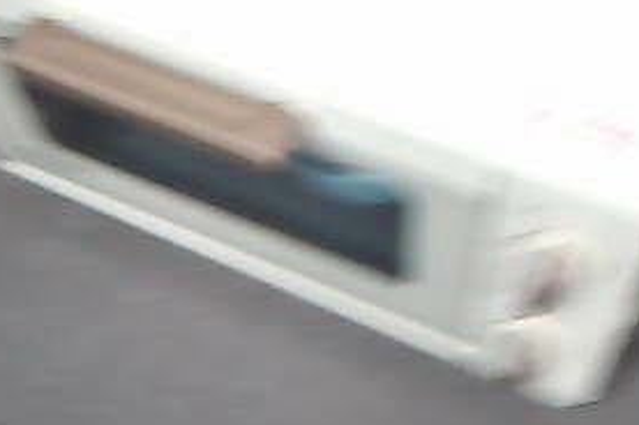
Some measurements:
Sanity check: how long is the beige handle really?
It measures roughly 12.8 cm.

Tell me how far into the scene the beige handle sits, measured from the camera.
The camera is 40.2 cm from the beige handle.

